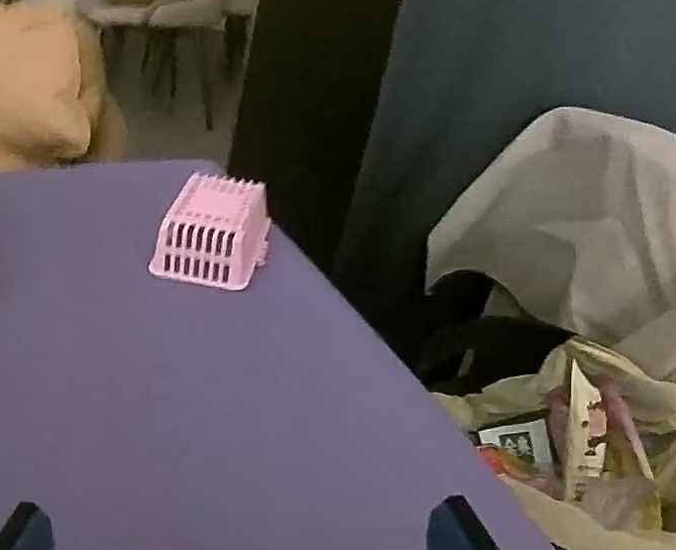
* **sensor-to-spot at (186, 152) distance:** 81in
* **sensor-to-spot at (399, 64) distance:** 19in
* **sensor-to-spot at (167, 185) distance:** 18in
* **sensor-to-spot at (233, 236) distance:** 13in
